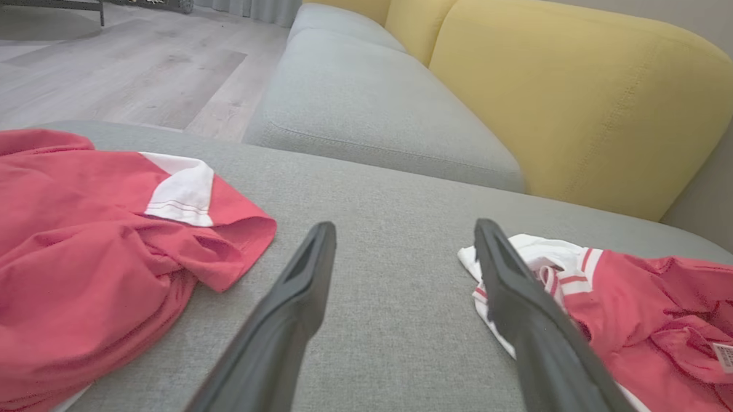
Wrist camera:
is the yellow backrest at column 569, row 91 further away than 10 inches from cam Yes
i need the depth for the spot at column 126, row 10 ~95.4 inches
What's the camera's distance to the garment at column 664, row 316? ~10.7 inches
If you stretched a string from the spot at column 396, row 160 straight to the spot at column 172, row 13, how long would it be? ~112.9 inches
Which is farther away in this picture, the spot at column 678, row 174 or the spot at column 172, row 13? The spot at column 172, row 13
